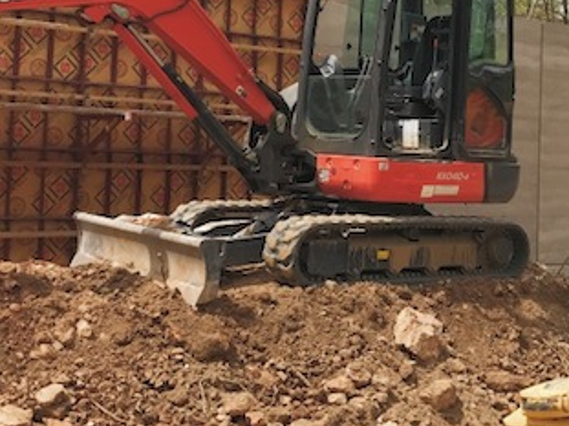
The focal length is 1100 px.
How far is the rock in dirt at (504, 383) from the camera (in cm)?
746.1
